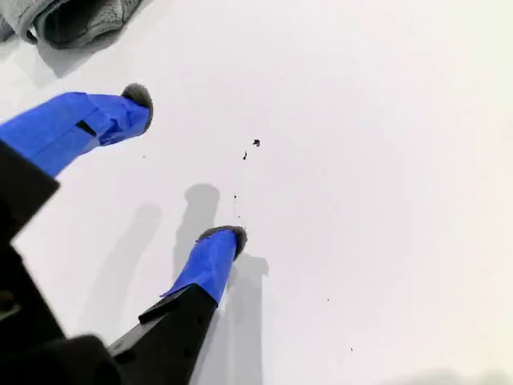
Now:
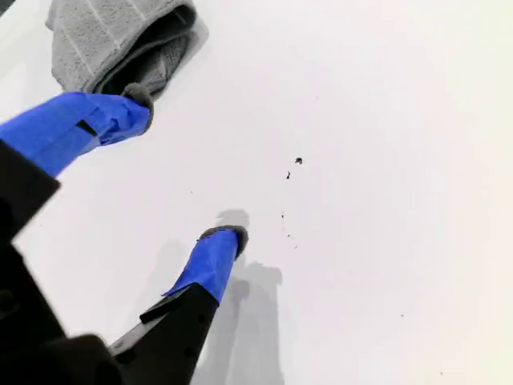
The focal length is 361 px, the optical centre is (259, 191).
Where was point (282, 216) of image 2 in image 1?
[235, 196]
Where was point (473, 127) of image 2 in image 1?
[415, 131]
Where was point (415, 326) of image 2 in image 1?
[338, 305]
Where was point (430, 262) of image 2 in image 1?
[359, 252]
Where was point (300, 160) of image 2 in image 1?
[257, 142]
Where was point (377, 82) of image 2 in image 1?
[338, 70]
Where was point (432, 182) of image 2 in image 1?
[372, 178]
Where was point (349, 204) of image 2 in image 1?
[296, 189]
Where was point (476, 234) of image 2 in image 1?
[401, 231]
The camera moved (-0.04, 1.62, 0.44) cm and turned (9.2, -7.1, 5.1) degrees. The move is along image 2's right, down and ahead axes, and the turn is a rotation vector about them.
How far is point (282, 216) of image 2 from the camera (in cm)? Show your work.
Same point in image 1: (235, 196)
Lens distortion: small
With the camera's turn undone = (235, 196) rotated by (-9.2, 7.1, -5.1) degrees = (283, 255)
Shift in y = 255 - 216 = 39 px
Pixels from centre = 255 - 191 = 64 px
Depth = (focal length · move down - pixels from centre · move ahead) / shift = (361 · 1.62 - 64 · 0.44) / 39 = (584.82 - 28.16) / 39 = 556.66 / 39 = 14.3 cm
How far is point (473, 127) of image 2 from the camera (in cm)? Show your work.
Same point in image 1: (415, 131)
Lens distortion: small
With the camera's turn undone = (415, 131) rotated by (-9.2, 7.1, -5.1) degrees = (464, 171)
Shift in y = 171 - 127 = 44 px
Pixels from centre = 171 - 191 = -20 px
Depth = (focal length · move down - pixels from centre · move ahead) / shift = (361 · 1.62 - (-20) · 0.44) / 44 = (584.82 - (-8.8)) / 44 = 593.62 / 44 = 13.5 cm
